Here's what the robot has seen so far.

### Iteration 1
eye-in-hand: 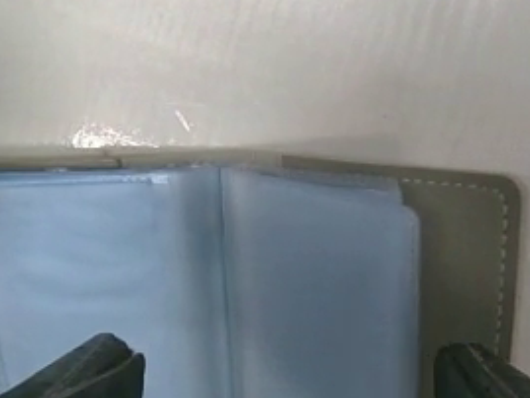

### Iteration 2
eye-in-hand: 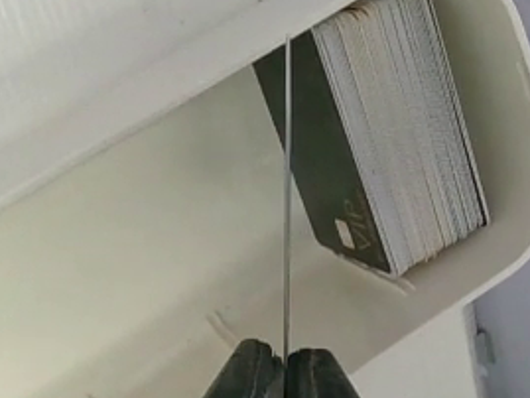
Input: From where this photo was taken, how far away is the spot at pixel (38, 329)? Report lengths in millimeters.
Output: 270 millimeters
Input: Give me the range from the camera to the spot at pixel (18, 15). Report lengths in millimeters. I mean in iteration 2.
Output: 251 millimeters
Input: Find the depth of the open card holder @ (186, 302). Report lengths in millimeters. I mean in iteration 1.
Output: 196 millimeters
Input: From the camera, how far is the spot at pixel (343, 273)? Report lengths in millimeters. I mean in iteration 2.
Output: 278 millimeters
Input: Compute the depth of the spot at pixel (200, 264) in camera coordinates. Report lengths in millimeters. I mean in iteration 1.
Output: 194 millimeters
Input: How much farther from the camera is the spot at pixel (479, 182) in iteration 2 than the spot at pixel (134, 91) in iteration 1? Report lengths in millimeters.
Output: 75 millimeters
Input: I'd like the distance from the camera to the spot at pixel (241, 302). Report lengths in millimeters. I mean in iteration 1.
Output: 196 millimeters
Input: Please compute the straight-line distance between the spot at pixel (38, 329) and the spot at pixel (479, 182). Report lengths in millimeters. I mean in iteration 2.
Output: 161 millimeters
